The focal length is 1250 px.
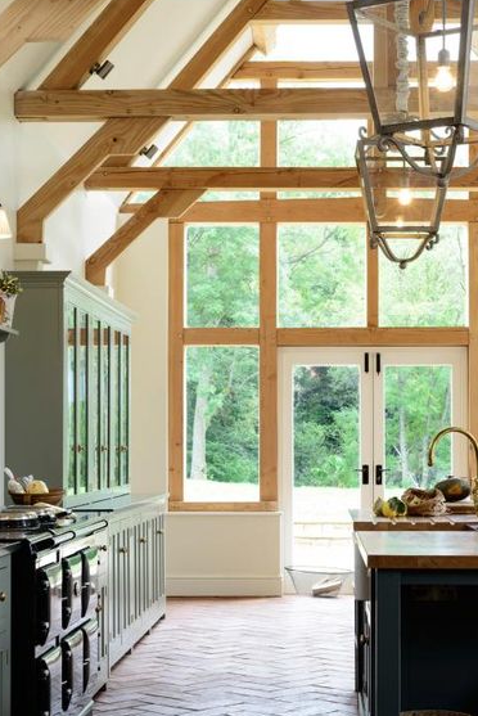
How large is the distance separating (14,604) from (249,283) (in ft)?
22.4

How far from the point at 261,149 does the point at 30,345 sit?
4929 millimetres

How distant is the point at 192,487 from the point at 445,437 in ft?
7.52

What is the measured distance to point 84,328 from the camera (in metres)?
7.56

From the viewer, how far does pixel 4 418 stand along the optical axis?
22.6ft

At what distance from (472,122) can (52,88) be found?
201 inches

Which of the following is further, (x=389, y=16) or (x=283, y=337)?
(x=283, y=337)

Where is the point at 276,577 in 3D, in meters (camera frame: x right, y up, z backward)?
(0.32, -1.88, -10.62)

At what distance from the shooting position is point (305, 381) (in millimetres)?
11028

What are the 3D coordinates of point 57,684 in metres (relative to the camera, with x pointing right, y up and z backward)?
(-0.72, -1.29, -4.91)

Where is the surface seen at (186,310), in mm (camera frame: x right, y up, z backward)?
(-463, 422, -11128)

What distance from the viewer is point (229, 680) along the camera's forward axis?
676cm

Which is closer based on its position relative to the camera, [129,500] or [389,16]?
[389,16]

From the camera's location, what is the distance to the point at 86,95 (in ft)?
24.2

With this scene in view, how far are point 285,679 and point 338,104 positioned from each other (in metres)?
3.44

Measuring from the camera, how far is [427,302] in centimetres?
1111

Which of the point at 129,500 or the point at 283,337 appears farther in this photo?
the point at 283,337

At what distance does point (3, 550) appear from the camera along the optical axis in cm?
437

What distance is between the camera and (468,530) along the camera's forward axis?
198 inches

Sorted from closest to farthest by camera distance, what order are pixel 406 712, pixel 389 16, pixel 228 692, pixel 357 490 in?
pixel 389 16 < pixel 406 712 < pixel 228 692 < pixel 357 490

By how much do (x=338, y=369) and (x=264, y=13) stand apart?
3.36m

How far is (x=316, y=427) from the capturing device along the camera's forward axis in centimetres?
1096

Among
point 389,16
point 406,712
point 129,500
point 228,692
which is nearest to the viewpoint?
point 389,16
